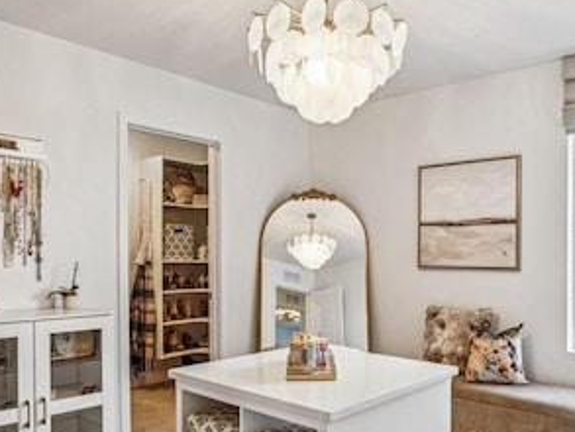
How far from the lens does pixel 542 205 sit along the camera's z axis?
10.9 feet

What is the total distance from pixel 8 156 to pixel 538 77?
3.23 metres

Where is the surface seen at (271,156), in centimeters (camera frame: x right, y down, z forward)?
(-11, -48, 445)

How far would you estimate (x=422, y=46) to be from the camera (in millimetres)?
3197

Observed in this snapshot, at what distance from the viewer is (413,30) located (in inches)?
118

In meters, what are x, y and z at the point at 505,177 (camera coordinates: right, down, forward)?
(1.50, -0.25, 3.52)

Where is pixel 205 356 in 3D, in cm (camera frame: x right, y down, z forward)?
(-81, 143, 527)

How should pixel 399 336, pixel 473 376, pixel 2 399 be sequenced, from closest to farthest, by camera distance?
1. pixel 2 399
2. pixel 473 376
3. pixel 399 336

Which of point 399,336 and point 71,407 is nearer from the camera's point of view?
point 71,407

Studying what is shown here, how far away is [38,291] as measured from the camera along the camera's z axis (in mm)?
3151

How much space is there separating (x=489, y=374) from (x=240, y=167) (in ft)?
7.80

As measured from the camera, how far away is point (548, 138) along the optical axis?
131 inches

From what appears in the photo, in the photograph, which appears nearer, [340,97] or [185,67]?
[340,97]

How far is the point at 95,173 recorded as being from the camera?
11.2 ft

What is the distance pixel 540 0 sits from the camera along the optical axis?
8.46ft

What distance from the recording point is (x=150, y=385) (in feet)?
16.9

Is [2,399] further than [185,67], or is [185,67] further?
[185,67]

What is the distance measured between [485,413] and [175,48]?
2907 millimetres

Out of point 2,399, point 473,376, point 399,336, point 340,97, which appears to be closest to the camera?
point 340,97

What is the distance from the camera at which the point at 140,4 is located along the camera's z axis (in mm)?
2811

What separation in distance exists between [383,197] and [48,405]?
8.98ft

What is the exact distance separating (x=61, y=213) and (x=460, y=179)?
8.65 feet

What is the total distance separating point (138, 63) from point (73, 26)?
0.56 metres
